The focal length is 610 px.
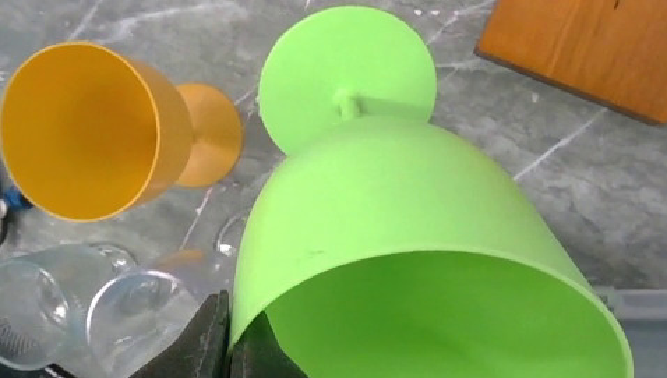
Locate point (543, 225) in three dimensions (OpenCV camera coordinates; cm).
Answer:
(4.3, 0.8, 13.1)

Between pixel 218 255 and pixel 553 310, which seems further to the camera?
pixel 218 255

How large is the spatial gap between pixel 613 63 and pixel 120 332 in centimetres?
32.4

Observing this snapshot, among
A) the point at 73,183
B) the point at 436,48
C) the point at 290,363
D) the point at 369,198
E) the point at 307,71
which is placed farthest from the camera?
the point at 436,48

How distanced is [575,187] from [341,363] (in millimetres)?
294

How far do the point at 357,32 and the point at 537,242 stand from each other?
0.487ft

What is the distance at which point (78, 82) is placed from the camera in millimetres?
304

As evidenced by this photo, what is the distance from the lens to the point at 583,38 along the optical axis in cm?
39.0

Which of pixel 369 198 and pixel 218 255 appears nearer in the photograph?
pixel 369 198

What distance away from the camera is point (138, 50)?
43.5 cm

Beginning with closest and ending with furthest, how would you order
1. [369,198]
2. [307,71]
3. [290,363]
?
[290,363]
[369,198]
[307,71]

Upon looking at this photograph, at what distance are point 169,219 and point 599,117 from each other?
299 mm

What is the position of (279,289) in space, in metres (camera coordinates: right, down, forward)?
(-0.010, 0.018, 0.107)

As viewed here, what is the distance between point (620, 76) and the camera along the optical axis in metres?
0.390

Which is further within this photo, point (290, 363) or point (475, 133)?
point (475, 133)

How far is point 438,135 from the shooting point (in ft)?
0.493

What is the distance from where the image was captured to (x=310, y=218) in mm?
122

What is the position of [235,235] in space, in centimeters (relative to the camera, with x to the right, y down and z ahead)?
(-7.3, 3.4, 43.7)

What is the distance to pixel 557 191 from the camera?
41.6 centimetres

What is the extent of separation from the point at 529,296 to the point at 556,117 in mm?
285

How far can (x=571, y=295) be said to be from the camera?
0.453 ft

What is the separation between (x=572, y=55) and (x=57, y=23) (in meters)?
0.355

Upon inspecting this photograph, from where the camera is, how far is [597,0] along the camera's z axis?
0.388 metres
